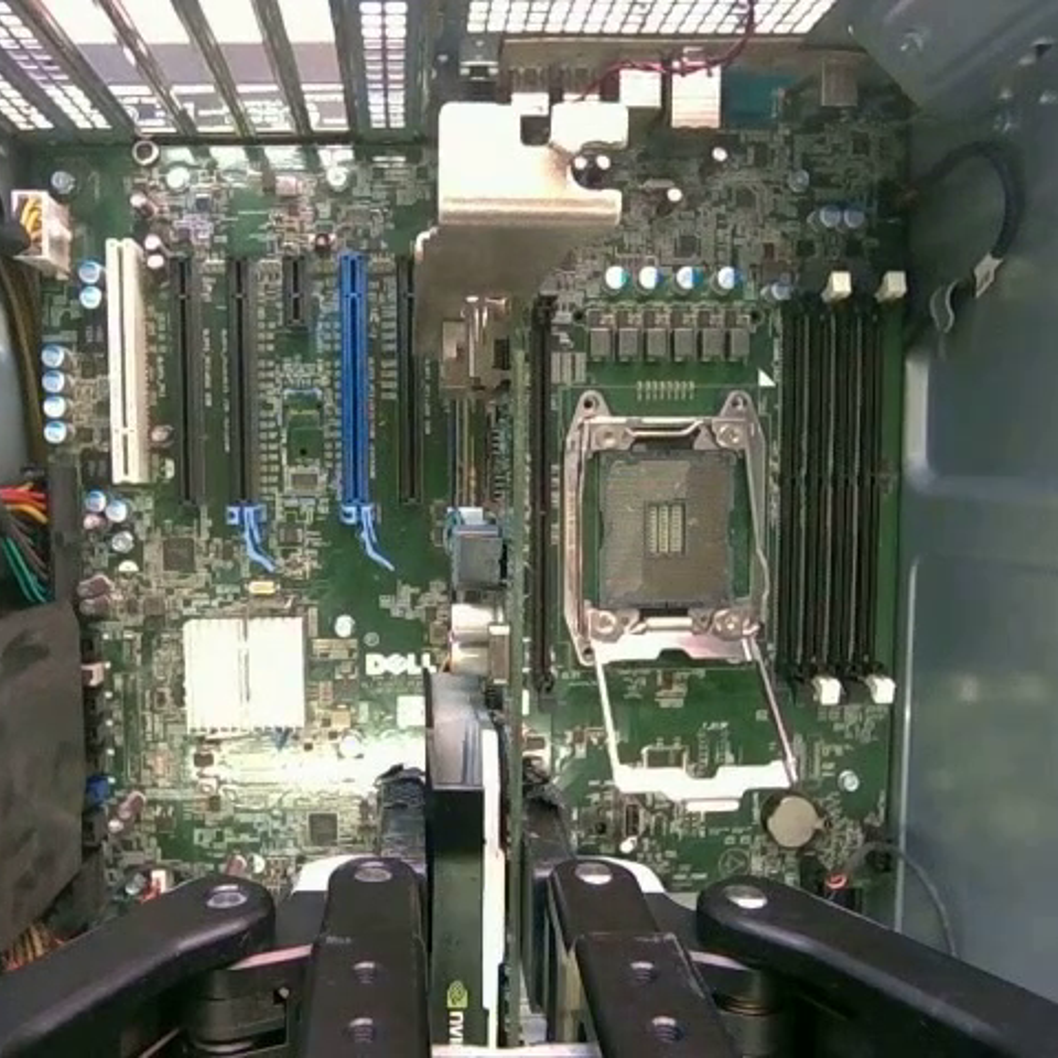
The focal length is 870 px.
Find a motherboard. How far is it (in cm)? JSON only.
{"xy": [294, 662], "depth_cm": 32.3}
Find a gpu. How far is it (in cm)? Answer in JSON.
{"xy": [457, 807], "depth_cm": 13.3}
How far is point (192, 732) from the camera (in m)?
0.326
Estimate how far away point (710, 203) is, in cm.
32.0
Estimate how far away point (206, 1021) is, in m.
0.091
